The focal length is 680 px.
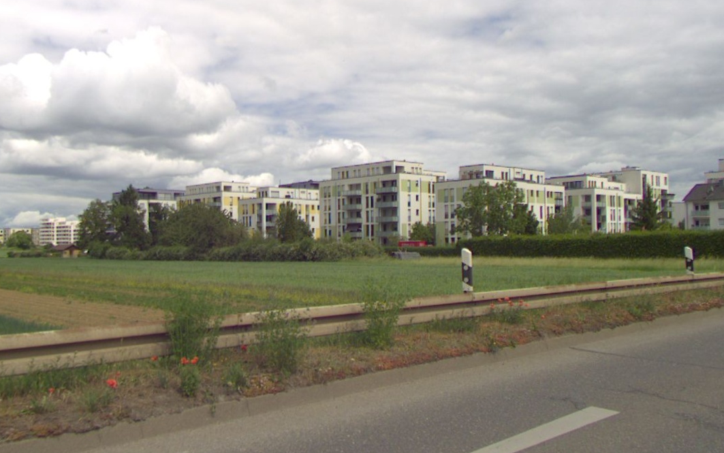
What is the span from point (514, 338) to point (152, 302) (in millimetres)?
24213

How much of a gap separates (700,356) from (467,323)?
270 centimetres

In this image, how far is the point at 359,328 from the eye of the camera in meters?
7.69

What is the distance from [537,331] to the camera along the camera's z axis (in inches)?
364

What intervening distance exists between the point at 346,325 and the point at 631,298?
6600 mm

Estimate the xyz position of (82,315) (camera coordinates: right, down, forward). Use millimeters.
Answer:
(-11148, 3438, 25639)

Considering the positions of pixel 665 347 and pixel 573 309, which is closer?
pixel 665 347

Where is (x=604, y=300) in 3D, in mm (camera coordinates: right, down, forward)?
(3776, 1143, 11719)

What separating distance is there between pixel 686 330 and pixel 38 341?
48.9 feet

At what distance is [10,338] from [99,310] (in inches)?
373

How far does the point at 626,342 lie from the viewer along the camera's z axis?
9.87 m

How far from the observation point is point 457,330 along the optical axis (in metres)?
8.33

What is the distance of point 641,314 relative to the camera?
1159 centimetres

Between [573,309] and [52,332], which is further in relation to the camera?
[52,332]

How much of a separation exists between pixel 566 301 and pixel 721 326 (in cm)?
261

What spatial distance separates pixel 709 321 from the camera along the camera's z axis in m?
12.5

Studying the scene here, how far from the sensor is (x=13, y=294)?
35431mm

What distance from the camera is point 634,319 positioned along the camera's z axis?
1116cm

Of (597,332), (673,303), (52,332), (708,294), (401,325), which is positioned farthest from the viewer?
(52,332)

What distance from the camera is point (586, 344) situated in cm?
946

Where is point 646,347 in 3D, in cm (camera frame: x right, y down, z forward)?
(355, 149, 945)

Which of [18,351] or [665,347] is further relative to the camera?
[18,351]

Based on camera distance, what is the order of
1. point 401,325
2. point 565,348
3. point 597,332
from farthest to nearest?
point 597,332 → point 565,348 → point 401,325
